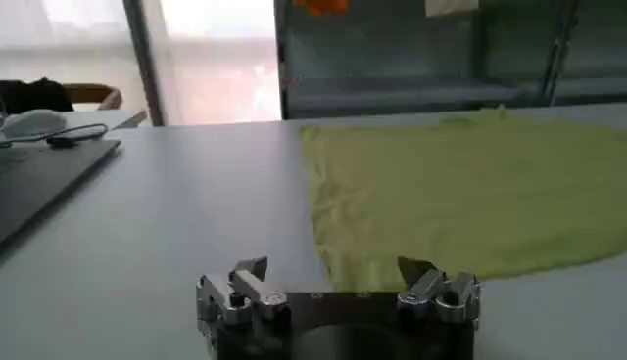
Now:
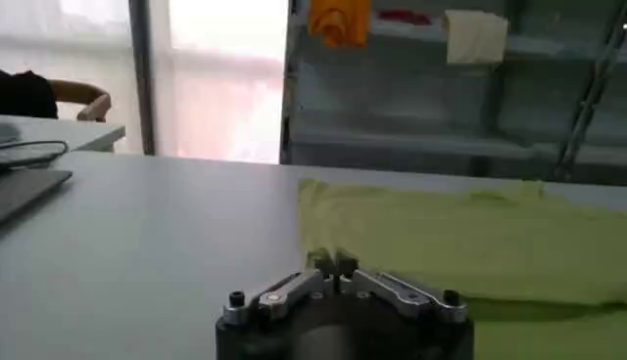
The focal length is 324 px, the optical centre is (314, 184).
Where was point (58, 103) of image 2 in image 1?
[74, 104]
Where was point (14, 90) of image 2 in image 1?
[33, 98]
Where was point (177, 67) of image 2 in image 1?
[178, 59]
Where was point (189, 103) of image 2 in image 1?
[192, 90]
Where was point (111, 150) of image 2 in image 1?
[138, 130]
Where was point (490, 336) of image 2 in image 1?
[436, 194]
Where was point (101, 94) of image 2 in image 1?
[111, 91]
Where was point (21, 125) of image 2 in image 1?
[65, 116]
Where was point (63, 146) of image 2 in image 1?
[103, 127]
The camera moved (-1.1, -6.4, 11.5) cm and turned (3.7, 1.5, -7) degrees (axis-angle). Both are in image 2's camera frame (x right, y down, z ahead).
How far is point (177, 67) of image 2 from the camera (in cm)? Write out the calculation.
Match in image 1: (178, 59)
Lens distortion: small
Without the rotation = (178, 59) rotated by (-3.7, -1.5, 7) degrees = (186, 65)
Parallax in x = 186 - 177 = 9 px, too small to triangulate
Depth by eye: about 156.2 cm
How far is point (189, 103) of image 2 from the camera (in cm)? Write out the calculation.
Match in image 1: (192, 90)
Lens distortion: small
Without the rotation = (192, 90) rotated by (-3.7, -1.5, 7) degrees = (196, 97)
Parallax in x = 196 - 189 = 7 px, too small to triangulate
Depth by eye: about 162.3 cm
